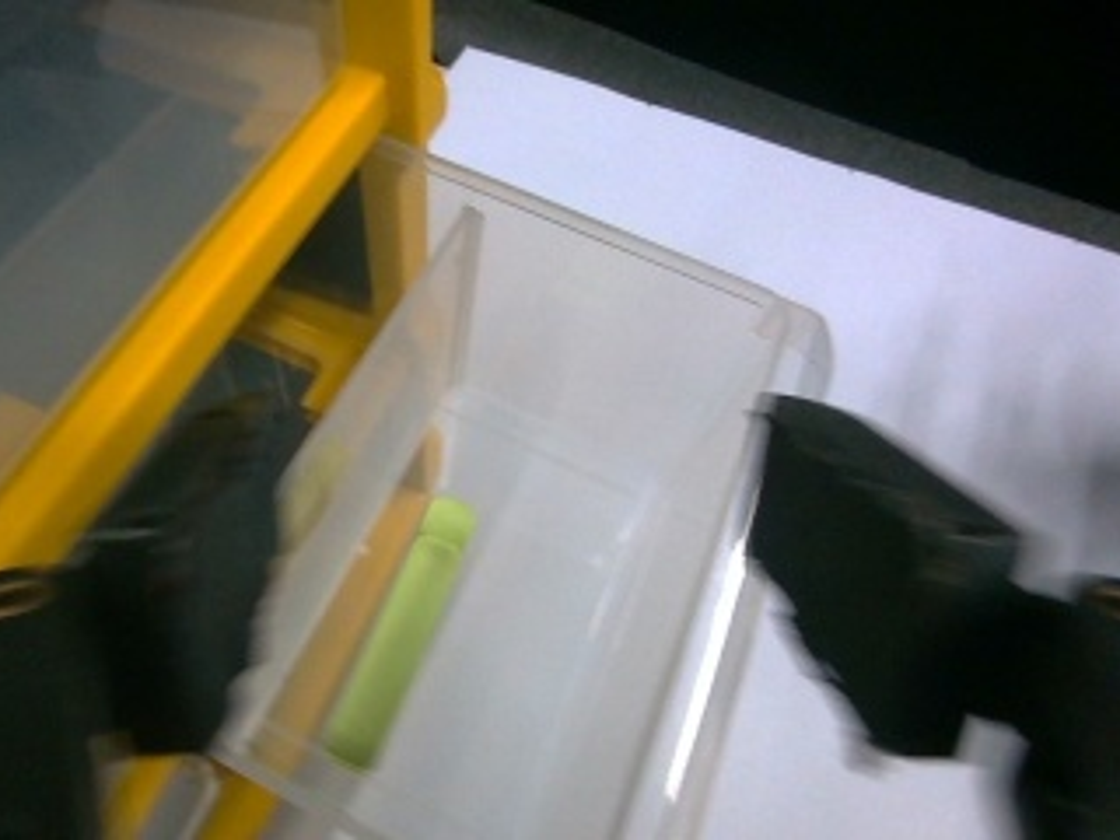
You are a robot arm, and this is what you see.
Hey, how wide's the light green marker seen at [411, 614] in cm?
1.4 centimetres.
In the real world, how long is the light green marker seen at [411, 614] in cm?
6.6 centimetres.
